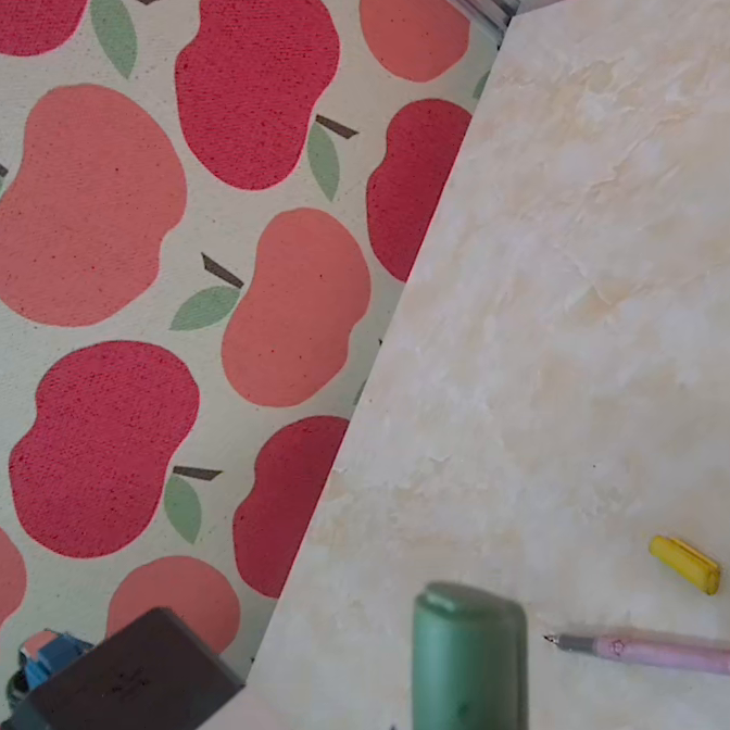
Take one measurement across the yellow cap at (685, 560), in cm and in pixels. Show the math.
Physical size ≈ 3.9 cm
Opposite edges: (655, 538), (720, 585)
Size in pixels = √((720 − 655)² + (585 − 538)²) = 80 px
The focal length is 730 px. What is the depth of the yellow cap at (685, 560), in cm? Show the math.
Distance from the camera = focal length × physical size ÷ size in pixels = 730 × 3.9 ÷ 80 = 35.6 cm
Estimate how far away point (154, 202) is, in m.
0.63
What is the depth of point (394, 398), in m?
0.66
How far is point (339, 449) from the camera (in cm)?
70.1
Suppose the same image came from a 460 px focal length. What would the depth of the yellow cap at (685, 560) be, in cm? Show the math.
Distance from the camera = focal length × physical size ÷ size in pixels = 460 × 3.9 ÷ 80 = 22.4 cm
